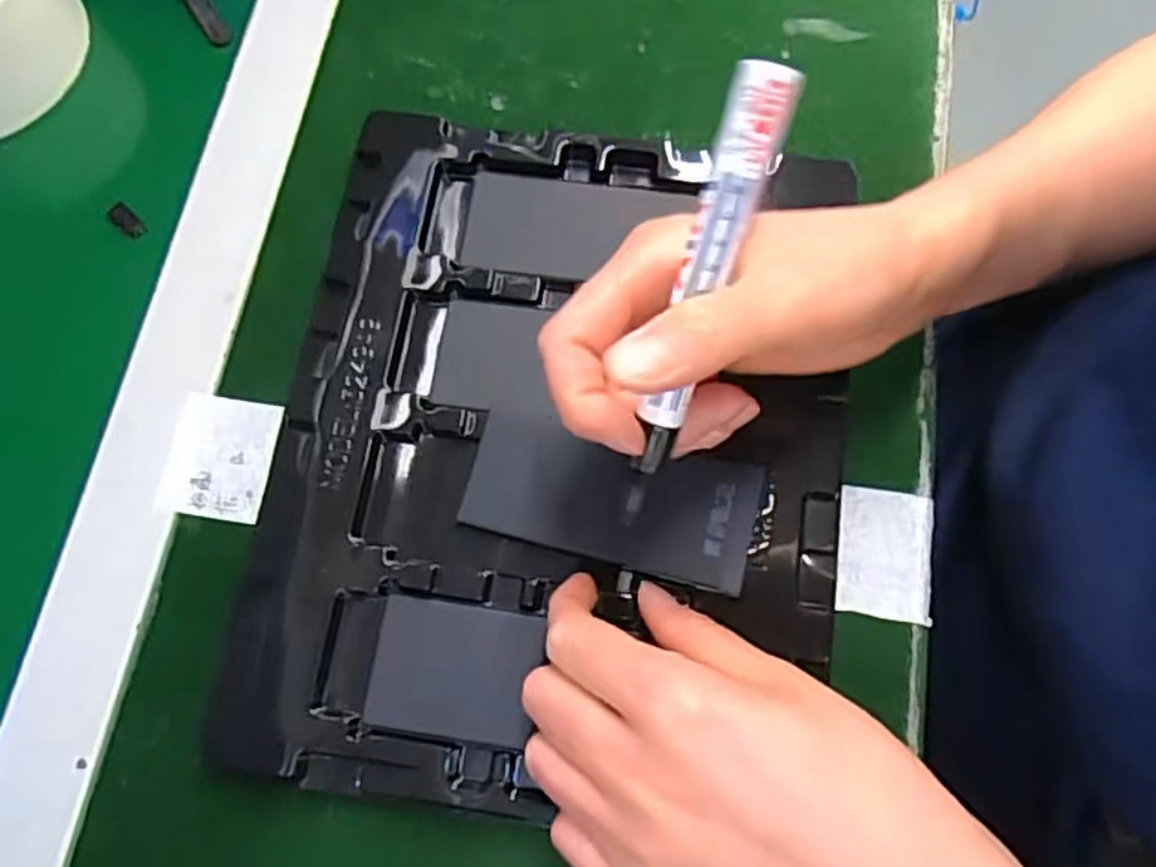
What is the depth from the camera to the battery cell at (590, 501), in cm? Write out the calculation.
Edge pixels: (471, 470), (752, 535)
True size across the view ≈ 10.9 cm
Apparent size = √((752 − 471)² + (535 − 470)²) = 288 px
Focal length ≈ 810 px
Distance from the camera = focal length × true size / apparent size = 810 × 10.9 / 288 = 30.7 cm
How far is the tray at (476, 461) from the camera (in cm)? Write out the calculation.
Edge pixels: (533, 134), (533, 824)
True size across the view ≈ 27.0 cm
Apparent size = 824 − 134 = 690 px
Distance from the camera = focal length × true size / apparent size = 810 × 27.0 / 690 = 31.7 cm
